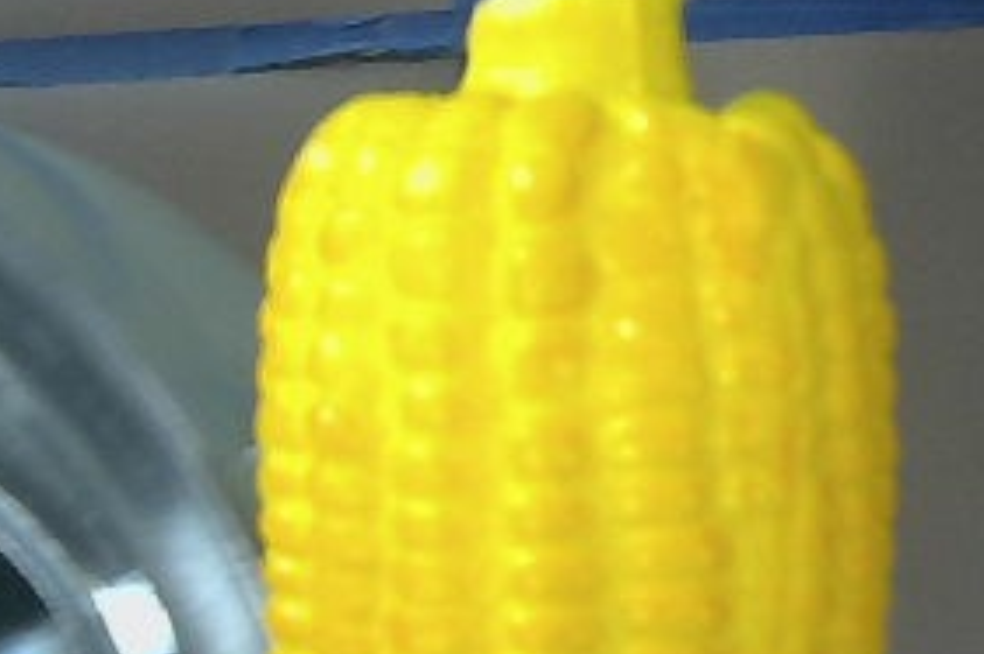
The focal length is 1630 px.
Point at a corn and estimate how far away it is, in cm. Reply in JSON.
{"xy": [576, 327], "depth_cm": 11.2}
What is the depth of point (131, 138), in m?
0.33
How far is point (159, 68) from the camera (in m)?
0.32
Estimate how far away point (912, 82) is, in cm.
30.7
